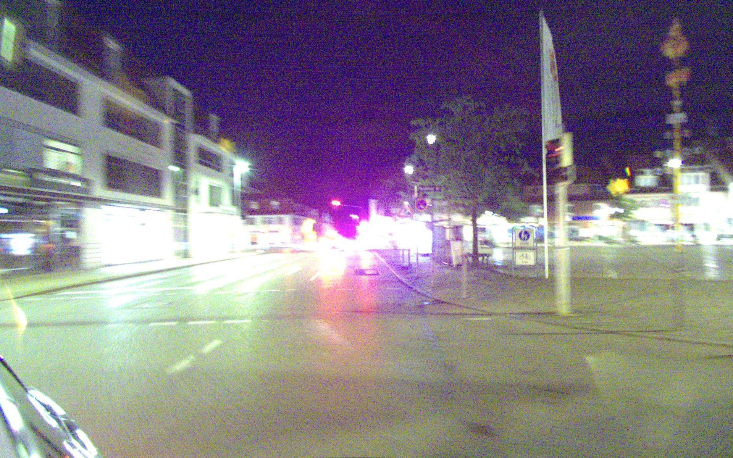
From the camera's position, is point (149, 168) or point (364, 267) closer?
point (364, 267)

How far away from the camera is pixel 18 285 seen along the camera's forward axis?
13.6 metres

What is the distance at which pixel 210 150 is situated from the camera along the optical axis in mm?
36391

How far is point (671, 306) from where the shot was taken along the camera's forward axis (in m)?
6.78

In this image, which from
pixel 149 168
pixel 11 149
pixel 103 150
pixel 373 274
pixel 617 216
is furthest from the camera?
pixel 617 216

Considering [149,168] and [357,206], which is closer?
[149,168]

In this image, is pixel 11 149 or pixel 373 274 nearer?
pixel 373 274

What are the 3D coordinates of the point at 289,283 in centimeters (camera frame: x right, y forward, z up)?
(-228, 1217, -174)

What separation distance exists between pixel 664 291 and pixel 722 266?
647 cm

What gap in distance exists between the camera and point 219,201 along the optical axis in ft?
126

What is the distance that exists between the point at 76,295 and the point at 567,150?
13587mm

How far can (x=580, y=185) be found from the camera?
178 ft

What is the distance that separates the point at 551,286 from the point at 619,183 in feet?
170

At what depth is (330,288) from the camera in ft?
36.2

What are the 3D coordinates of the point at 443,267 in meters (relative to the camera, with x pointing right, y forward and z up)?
(3.43, 15.83, -1.60)

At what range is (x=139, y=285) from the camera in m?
14.1

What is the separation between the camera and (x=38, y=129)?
57.7 ft

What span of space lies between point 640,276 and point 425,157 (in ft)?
27.6

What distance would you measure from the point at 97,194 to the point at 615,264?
25439 millimetres

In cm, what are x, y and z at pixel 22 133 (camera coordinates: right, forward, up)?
(-1496, 1686, 405)

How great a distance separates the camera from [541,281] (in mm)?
10564

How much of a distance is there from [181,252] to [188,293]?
21898 mm

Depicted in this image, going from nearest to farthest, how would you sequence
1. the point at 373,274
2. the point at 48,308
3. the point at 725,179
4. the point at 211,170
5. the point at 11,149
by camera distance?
the point at 48,308, the point at 373,274, the point at 11,149, the point at 211,170, the point at 725,179
